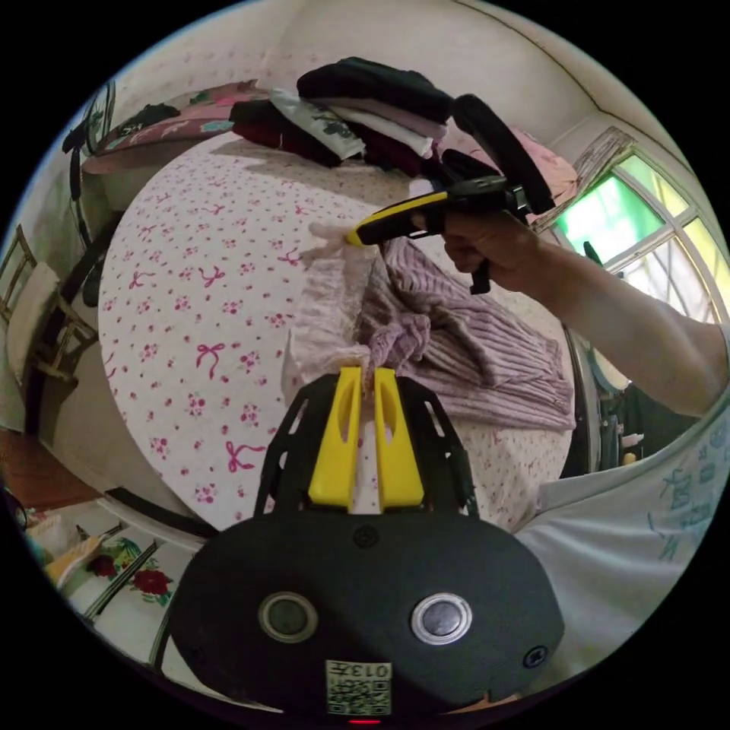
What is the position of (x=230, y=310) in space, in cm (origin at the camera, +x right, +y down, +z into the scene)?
(-12.1, -5.3, 16.1)

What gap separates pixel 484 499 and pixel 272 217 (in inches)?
17.19

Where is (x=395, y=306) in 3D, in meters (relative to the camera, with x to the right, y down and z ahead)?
(0.029, -0.070, 0.223)

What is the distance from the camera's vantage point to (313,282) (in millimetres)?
194

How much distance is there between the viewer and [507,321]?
29.9 cm

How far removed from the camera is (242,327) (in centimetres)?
16.3

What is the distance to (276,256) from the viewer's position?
7.69 inches

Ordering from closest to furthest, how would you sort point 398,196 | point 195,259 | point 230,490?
point 230,490 < point 195,259 < point 398,196

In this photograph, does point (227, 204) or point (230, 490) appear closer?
point (230, 490)

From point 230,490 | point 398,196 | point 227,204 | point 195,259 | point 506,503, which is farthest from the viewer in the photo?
point 398,196

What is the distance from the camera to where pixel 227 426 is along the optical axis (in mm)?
138

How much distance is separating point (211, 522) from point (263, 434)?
0.084 metres

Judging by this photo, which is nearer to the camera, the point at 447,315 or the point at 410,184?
the point at 447,315

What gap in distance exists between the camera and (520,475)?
25.5cm

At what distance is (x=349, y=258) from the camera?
215mm

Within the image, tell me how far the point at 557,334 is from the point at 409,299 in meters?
0.641

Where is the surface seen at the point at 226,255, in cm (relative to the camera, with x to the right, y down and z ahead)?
(-14.5, -11.8, 17.2)

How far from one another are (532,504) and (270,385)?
1.401 ft

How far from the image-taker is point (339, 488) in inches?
2.47

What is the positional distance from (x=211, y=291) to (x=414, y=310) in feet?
0.694

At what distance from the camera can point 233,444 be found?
13.6 centimetres

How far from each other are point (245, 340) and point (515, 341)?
1.230ft

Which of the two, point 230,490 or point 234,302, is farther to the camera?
point 234,302
